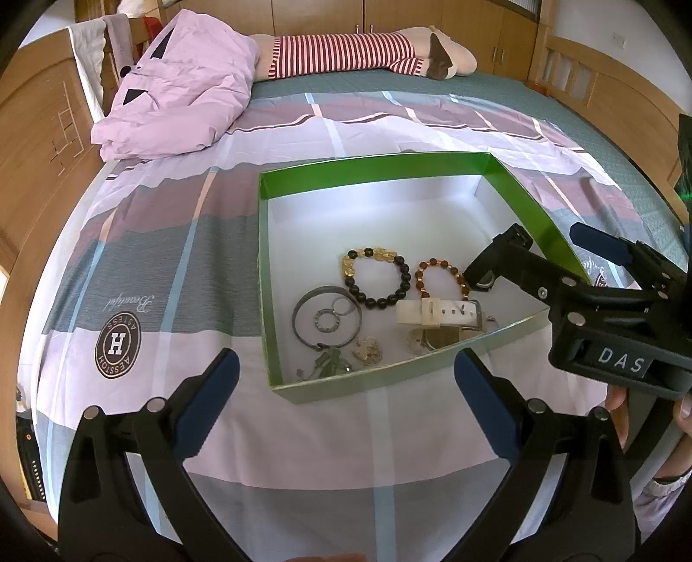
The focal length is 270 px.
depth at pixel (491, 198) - 0.291 m
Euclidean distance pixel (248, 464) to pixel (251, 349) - 0.099 m
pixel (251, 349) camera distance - 0.214 m
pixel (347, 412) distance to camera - 0.186 m
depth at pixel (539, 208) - 0.214 m
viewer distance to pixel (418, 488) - 0.147 m
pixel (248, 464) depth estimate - 0.157 m
